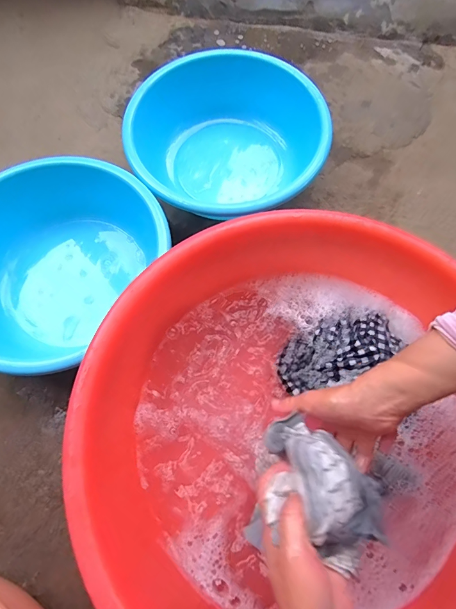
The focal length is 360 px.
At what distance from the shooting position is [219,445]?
48.5 centimetres

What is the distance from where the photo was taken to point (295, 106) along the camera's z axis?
2.147 ft

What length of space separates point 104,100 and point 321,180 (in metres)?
0.497

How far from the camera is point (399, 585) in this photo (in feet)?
1.429

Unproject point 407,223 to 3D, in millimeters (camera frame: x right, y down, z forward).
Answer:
(334, -151, 676)

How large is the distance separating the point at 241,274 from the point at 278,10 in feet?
2.296

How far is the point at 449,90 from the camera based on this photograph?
0.776 meters

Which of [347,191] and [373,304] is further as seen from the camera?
[347,191]

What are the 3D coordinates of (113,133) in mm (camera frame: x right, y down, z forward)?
(-240, -358, 757)

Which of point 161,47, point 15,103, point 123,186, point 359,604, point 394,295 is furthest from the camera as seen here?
point 161,47

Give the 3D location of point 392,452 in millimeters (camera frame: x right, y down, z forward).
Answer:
(220, 198, 486)

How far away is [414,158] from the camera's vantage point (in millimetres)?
713

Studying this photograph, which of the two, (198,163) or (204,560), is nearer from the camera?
(204,560)

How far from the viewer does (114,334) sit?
1.414 feet

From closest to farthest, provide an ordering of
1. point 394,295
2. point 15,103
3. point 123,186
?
point 394,295
point 123,186
point 15,103

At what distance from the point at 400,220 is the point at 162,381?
0.518 m

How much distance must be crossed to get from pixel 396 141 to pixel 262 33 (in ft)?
1.357

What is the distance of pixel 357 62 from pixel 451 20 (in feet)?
0.736

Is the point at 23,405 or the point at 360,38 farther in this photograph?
the point at 360,38

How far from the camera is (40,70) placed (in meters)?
0.808

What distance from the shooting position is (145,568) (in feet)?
1.288

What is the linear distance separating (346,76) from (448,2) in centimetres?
27.0

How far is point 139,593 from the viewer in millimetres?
360
